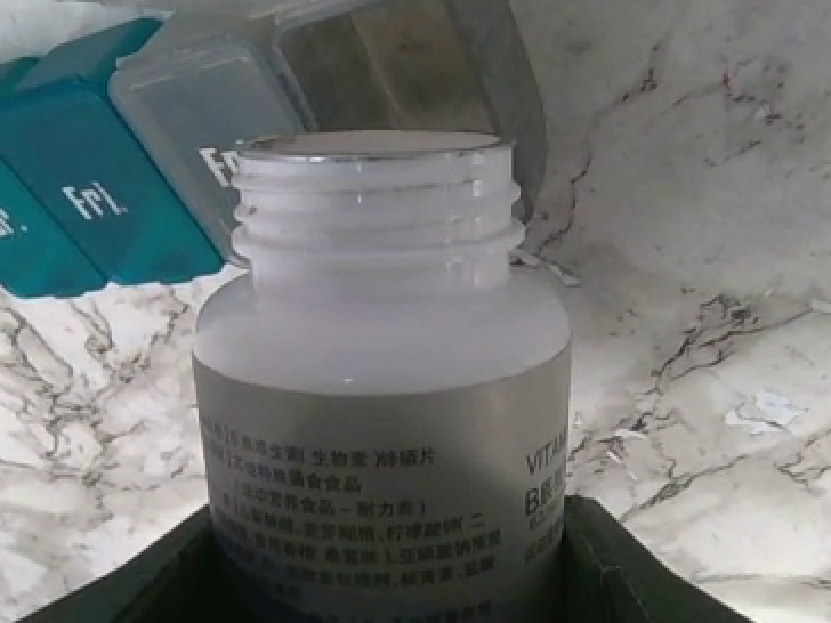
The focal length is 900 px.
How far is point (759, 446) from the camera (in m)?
0.187
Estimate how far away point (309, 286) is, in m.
0.102
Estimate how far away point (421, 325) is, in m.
0.101
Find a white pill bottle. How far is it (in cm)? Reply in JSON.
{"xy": [382, 368], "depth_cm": 9.9}
